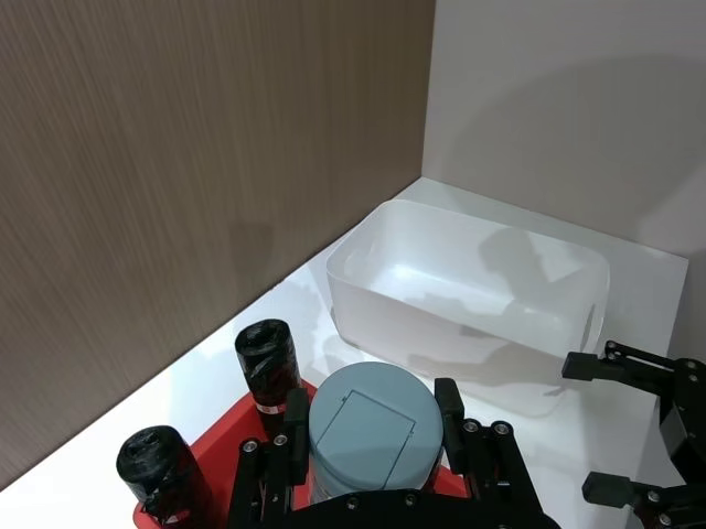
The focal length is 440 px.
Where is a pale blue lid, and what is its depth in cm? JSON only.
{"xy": [370, 424], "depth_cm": 16.4}
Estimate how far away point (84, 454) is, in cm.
46.1
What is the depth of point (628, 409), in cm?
48.1
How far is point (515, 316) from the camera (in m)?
0.599
